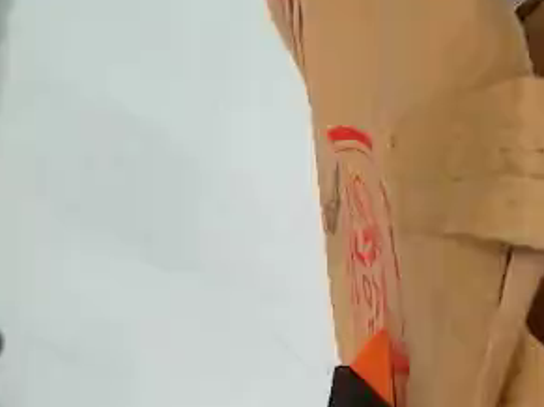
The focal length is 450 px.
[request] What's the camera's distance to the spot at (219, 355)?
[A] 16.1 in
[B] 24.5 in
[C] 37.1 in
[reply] C
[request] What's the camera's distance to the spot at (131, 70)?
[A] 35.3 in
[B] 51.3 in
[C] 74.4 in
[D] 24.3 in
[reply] A
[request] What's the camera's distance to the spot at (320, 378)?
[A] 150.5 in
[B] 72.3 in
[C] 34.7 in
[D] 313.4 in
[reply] C
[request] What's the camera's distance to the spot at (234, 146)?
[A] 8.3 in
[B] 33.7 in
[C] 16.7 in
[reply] B
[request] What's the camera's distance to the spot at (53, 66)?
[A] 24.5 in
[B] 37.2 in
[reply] B
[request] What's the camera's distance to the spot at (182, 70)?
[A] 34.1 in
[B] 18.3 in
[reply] A
